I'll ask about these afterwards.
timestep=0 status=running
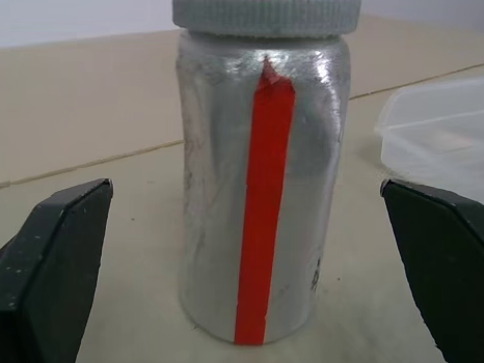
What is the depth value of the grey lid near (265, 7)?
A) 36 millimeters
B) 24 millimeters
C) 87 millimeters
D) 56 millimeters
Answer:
C
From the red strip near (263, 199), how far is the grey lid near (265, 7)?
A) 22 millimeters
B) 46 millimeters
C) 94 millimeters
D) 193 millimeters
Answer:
B
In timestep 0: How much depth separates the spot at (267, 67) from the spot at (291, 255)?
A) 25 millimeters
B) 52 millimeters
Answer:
A
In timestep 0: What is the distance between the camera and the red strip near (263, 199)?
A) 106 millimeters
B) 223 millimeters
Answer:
A
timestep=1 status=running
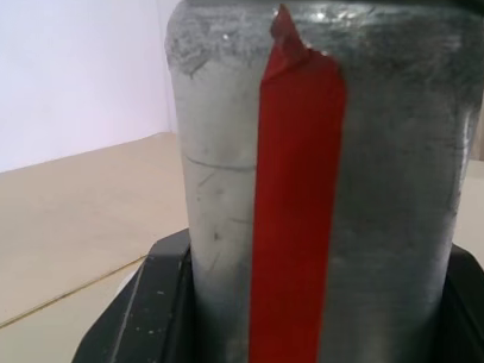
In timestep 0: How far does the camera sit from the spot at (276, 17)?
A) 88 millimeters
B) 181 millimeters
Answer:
A
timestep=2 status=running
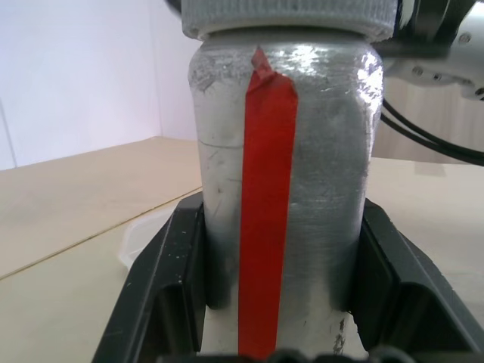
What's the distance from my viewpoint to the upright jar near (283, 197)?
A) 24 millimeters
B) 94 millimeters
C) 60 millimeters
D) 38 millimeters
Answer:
C
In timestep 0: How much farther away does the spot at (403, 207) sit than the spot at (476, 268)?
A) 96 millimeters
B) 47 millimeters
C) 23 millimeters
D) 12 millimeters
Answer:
C
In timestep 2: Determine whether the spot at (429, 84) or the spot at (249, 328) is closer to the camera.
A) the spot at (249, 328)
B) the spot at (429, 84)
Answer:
A
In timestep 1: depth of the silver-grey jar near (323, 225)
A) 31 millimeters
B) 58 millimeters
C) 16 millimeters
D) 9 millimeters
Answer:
B
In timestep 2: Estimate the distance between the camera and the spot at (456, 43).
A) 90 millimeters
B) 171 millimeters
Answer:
B
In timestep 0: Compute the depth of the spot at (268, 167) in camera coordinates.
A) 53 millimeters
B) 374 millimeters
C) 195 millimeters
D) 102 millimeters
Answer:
D
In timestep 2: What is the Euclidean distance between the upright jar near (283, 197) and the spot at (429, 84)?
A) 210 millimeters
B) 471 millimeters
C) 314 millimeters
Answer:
A
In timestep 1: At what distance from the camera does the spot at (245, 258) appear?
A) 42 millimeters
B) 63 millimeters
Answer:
B
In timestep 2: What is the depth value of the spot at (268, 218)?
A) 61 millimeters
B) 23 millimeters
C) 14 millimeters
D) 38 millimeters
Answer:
A
